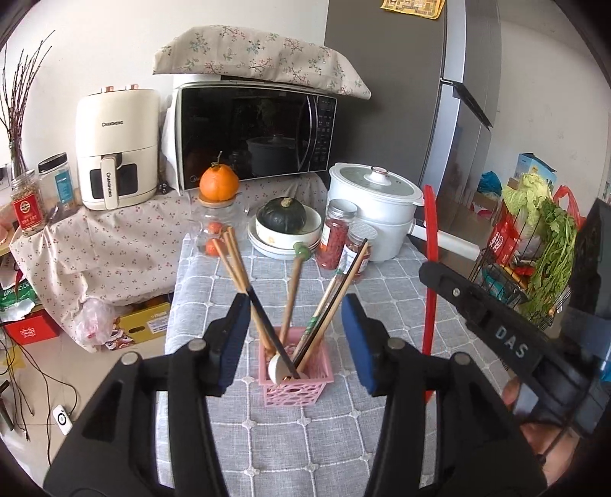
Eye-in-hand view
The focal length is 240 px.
**Looking at this photo, what's the depth of the cooker pot at 372,208 in cm?**
45.9 centimetres.

**How much distance separates the camera from the fridge at 438,95 in cm?**
49.9 centimetres.

**The squash at 284,214 or the utensil basket at 296,393, which one's closer?**
The utensil basket.

**For this photo, is the microwave at 253,133 or the table at 337,439 closer to the camera?**
The table.

**camera to the air fryer at 116,147 distance pls
(in cm)**
38.1 centimetres.

**The bowl at 288,239 — depth in cm?**
47.5 centimetres.

**Taking the spot at 108,292 as the reference, how far behind it is the spot at 404,83 in depth in cm?**
11.3 centimetres.

**Which is further off, the spot at 403,231 or the spot at 192,357?**
The spot at 403,231.

